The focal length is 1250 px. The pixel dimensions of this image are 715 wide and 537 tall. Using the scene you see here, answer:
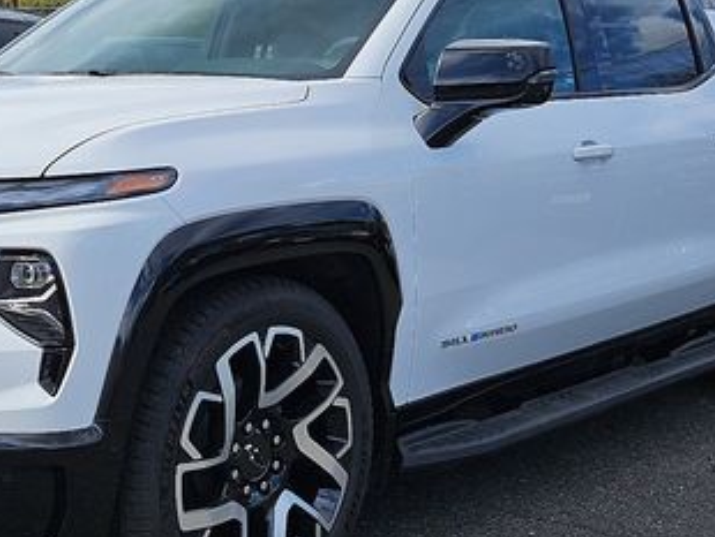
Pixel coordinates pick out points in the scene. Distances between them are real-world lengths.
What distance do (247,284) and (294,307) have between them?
0.44ft

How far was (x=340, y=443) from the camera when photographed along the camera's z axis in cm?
318

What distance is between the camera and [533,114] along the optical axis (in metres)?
3.77

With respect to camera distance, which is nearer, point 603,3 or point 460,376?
point 460,376

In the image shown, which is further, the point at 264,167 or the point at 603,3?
the point at 603,3

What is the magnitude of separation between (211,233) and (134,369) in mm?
350

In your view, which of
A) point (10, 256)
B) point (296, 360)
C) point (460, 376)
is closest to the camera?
point (10, 256)

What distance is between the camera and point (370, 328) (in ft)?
10.8

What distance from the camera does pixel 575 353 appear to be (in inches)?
161

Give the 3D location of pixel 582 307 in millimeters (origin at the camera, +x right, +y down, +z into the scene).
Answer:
(702, 123, 3998)

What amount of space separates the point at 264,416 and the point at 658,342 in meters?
2.15

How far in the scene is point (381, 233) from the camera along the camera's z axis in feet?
10.5

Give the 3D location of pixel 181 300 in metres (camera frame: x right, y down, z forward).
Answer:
(-0.40, 0.07, 2.81)

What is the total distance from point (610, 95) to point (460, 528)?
59.8 inches

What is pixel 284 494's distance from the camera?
3082 mm

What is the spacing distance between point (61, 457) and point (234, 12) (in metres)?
1.71

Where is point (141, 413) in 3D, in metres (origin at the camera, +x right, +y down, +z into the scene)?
(-0.47, 0.32, 2.68)

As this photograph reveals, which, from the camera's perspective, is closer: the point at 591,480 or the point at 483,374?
the point at 483,374

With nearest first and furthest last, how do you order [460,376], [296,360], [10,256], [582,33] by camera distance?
1. [10,256]
2. [296,360]
3. [460,376]
4. [582,33]

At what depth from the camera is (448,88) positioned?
10.8 ft

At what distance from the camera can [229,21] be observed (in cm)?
372

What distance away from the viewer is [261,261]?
291cm

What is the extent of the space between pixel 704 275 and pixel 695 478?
2.60 ft
